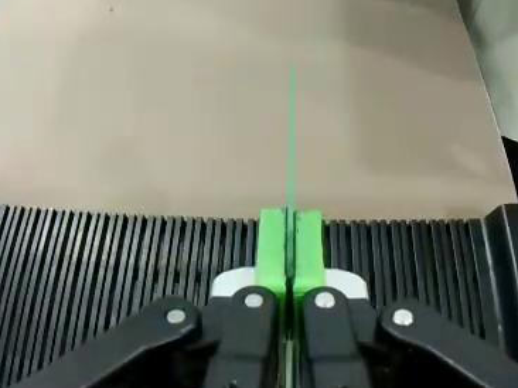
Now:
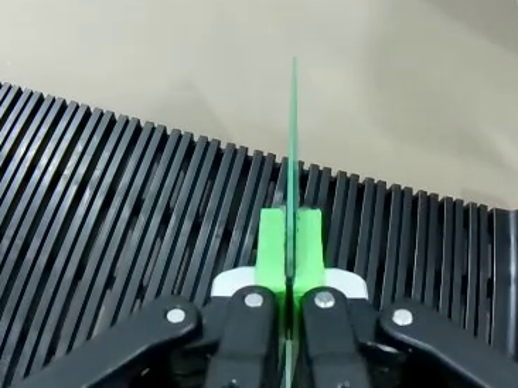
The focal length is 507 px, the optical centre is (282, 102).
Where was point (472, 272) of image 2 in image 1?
[459, 268]
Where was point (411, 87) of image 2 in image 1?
[391, 137]
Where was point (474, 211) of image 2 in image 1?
[454, 225]
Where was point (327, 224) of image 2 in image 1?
[350, 259]
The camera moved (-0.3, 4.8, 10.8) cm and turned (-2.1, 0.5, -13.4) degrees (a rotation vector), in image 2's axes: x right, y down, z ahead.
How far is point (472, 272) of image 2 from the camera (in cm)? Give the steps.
Same point in image 1: (459, 268)
Lens distortion: too large to triangulate
Depth ≈ 25.0 cm
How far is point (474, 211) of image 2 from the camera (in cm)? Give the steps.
Same point in image 1: (454, 225)
Lens distortion: too large to triangulate
Depth ≈ 27.2 cm
